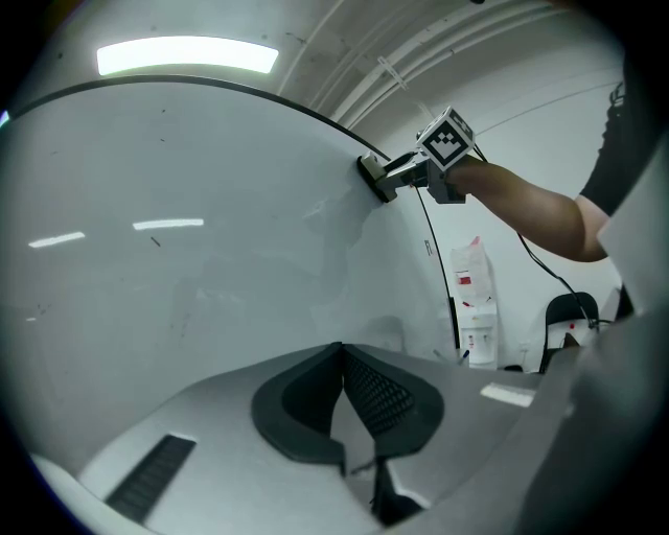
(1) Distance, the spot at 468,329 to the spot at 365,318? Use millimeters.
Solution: Straight line: 1261 millimeters.
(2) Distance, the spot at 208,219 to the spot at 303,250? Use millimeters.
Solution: Straight line: 100 millimeters.
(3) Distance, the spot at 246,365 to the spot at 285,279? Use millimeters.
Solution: Straight line: 87 millimeters.
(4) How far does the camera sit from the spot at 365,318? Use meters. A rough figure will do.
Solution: Looks like 0.22 meters.
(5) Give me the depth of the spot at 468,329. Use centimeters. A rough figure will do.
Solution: Somewhere near 94 centimeters.
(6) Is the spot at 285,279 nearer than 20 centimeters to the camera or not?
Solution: Yes
